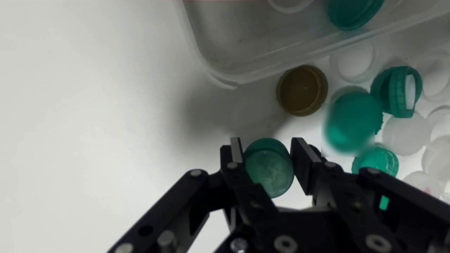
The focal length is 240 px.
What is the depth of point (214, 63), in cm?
18.2
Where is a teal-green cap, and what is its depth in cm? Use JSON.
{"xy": [270, 172], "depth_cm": 15.5}
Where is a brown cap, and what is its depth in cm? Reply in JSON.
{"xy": [302, 90], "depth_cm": 19.3}
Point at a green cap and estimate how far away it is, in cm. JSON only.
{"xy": [353, 12], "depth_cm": 17.5}
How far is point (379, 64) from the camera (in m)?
0.201
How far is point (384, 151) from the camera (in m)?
0.215
